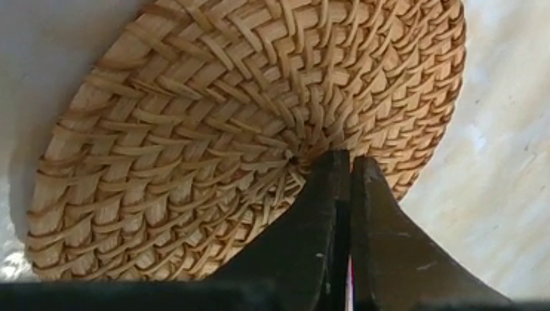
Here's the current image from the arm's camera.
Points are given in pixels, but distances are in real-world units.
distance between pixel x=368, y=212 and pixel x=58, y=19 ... 56 mm.
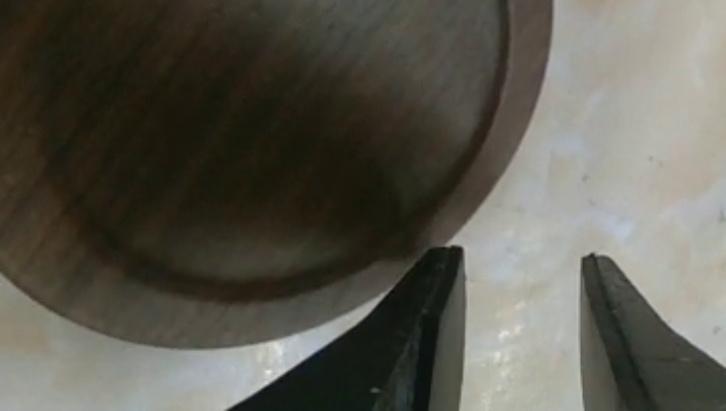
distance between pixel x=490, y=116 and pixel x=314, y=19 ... 39 mm.
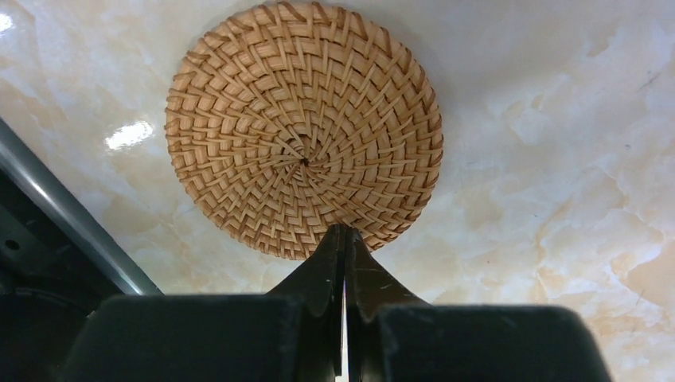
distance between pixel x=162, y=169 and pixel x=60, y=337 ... 97 mm.
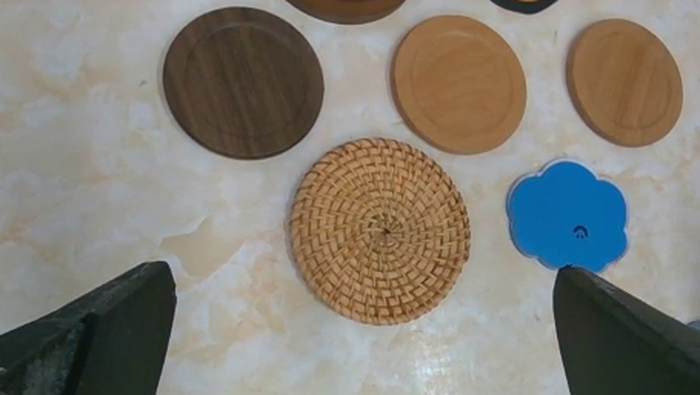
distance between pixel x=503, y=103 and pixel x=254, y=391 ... 229 mm.
